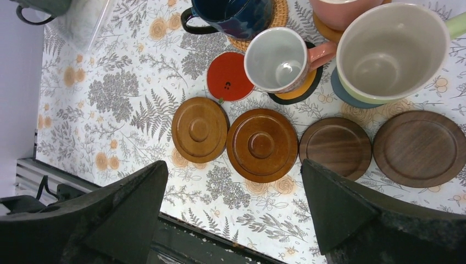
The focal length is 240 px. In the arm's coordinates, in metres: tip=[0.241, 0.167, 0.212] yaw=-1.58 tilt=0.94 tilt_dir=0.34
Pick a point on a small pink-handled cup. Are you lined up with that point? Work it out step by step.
Small pink-handled cup: at (277, 59)
Where the gripper would land if lowered straight down: (297, 145)
Gap right in the image ≈ -0.022 m
Gap up in the image ≈ 0.116 m
Image right, in the arm's axes = (cos(yaw), sin(yaw)) = (cos(-1.58), sin(-1.58)) = (-0.009, -1.000)
Image up, in the arm's axes = (-sin(yaw), cos(yaw)) = (1.000, -0.009)
Move = gap right · image right + gap up · image up = -0.022 · (-0.009, -1.000) + 0.116 · (1.000, -0.009) = (0.116, 0.021) m
Target = tip + move = (0.241, 0.167) + (0.116, 0.021) = (0.357, 0.188) m
Length of the move = √(0.116² + 0.021²) = 0.118 m
Lined up (within 0.02 m)? 0.118 ≥ 0.02, so no
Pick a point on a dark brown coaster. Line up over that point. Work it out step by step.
Dark brown coaster: at (335, 147)
Where the gripper would land if lowered straight down: (297, 145)
Gap right in the image ≈ 0.048 m
Gap up in the image ≈ -0.003 m
Image right, in the arm's axes = (cos(yaw), sin(yaw)) = (cos(-1.58), sin(-1.58)) = (-0.009, -1.000)
Image up, in the arm's axes = (-sin(yaw), cos(yaw)) = (1.000, -0.009)
Move = gap right · image right + gap up · image up = 0.048 · (-0.009, -1.000) + (-0.003) · (1.000, -0.009) = (-0.003, -0.048) m
Target = tip + move = (0.241, 0.167) + (-0.003, -0.048) = (0.238, 0.119) m
Length of the move = √((-0.003)² + (-0.048)²) = 0.048 m
Lined up before moving (within 0.02 m)? 0.048 ≥ 0.02, so no
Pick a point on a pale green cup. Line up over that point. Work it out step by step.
Pale green cup: at (390, 52)
Where the gripper would land if lowered straight down: (297, 145)
Gap right in the image ≈ 0.109 m
Gap up in the image ≈ 0.110 m
Image right, in the arm's axes = (cos(yaw), sin(yaw)) = (cos(-1.58), sin(-1.58)) = (-0.009, -1.000)
Image up, in the arm's axes = (-sin(yaw), cos(yaw)) = (1.000, -0.009)
Move = gap right · image right + gap up · image up = 0.109 · (-0.009, -1.000) + 0.110 · (1.000, -0.009) = (0.109, -0.110) m
Target = tip + move = (0.241, 0.167) + (0.109, -0.110) = (0.350, 0.057) m
Length of the move = √(0.109² + (-0.110)²) = 0.155 m
Lined up before moving (within 0.02 m)? 0.155 ≥ 0.02, so no
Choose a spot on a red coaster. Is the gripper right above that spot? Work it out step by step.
Red coaster: at (228, 77)
Where the gripper would land if lowered straight down: (297, 145)
Gap right in the image ≈ -0.108 m
Gap up in the image ≈ 0.105 m
Image right, in the arm's axes = (cos(yaw), sin(yaw)) = (cos(-1.58), sin(-1.58)) = (-0.009, -1.000)
Image up, in the arm's axes = (-sin(yaw), cos(yaw)) = (1.000, -0.009)
Move = gap right · image right + gap up · image up = -0.108 · (-0.009, -1.000) + 0.105 · (1.000, -0.009) = (0.106, 0.107) m
Target = tip + move = (0.241, 0.167) + (0.106, 0.107) = (0.347, 0.274) m
Length of the move = √(0.106² + 0.107²) = 0.151 m
Lined up (within 0.02 m)? 0.151 ≥ 0.02, so no
